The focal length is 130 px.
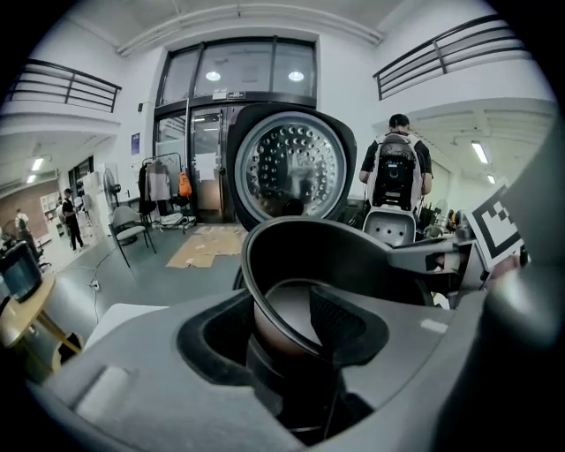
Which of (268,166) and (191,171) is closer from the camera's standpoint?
(268,166)

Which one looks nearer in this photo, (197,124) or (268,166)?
(268,166)

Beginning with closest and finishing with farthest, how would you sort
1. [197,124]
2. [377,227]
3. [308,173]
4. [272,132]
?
[272,132]
[308,173]
[377,227]
[197,124]

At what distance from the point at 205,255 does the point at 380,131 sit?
400.1 cm

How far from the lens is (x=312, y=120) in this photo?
201mm

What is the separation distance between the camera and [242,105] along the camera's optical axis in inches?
78.10

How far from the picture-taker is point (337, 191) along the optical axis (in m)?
0.282

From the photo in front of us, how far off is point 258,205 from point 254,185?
3.8cm

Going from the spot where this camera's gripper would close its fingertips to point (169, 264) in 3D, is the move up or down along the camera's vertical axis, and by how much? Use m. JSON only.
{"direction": "down", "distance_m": 0.477}

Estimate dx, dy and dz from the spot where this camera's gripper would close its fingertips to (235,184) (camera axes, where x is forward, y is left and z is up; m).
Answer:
(0.108, 0.086, 0.123)

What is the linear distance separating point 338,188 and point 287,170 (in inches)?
4.94

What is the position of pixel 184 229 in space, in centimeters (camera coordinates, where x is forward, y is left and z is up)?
(229.7, 190.0, -9.6)

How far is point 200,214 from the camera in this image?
273.0cm

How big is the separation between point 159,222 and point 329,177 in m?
3.389

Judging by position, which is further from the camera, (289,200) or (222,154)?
(222,154)

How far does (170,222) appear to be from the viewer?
227.3 centimetres

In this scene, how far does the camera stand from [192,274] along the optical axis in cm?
134.6

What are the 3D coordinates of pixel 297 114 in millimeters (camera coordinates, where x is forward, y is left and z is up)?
(190, -30, 189)

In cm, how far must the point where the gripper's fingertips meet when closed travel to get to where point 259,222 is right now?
16.9

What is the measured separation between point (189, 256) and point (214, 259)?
40.1 centimetres

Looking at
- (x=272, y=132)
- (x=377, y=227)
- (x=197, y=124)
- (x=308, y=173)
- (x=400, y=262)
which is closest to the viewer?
(x=400, y=262)

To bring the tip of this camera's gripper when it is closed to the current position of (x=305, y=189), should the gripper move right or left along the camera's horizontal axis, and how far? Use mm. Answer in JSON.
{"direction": "right", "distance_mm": 45}

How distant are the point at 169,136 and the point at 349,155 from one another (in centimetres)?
354.5

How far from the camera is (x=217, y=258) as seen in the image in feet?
5.494

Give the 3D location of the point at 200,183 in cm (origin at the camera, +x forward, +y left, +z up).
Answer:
(247.7, 165.9, 85.9)

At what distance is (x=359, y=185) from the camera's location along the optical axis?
8.141ft

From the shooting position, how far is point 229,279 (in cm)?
135.5
